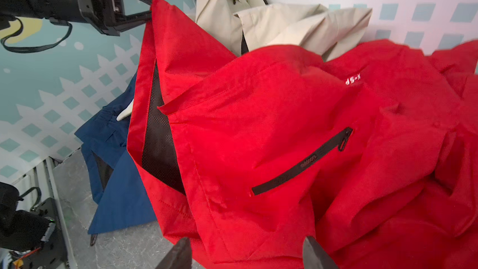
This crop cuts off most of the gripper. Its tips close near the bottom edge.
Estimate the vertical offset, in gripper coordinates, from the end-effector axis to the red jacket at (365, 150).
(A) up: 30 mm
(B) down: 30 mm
(B) down: 30 mm
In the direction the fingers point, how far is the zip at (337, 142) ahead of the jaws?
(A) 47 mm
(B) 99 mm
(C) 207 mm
(C) 207 mm
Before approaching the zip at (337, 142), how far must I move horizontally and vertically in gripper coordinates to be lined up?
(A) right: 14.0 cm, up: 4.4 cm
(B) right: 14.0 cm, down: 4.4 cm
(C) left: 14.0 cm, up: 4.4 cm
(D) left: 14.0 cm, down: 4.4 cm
(B) right: 14.0 cm, down: 4.4 cm
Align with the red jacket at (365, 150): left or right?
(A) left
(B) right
(B) right
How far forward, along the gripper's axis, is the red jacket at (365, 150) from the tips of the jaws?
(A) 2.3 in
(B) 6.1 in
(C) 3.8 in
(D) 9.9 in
(B) 6.1 in
